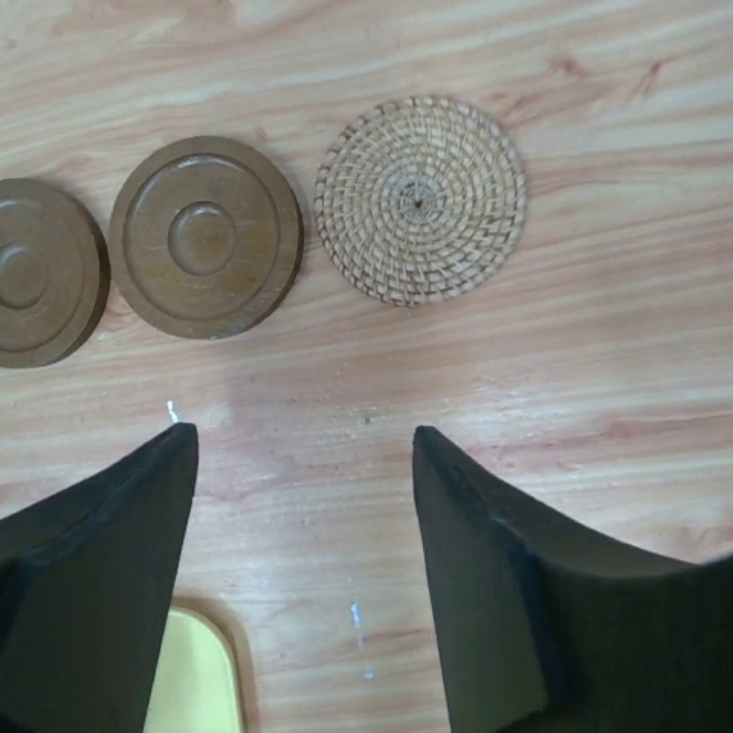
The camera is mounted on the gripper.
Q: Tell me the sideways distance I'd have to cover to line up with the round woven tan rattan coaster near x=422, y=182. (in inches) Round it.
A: From here, 2in right.
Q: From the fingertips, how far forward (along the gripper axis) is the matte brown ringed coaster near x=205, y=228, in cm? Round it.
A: The matte brown ringed coaster near x=205, y=228 is 18cm ahead.
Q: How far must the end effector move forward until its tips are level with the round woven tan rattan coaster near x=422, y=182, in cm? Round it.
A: Around 19cm forward.
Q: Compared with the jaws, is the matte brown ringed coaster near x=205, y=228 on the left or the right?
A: Going by the photo, left.
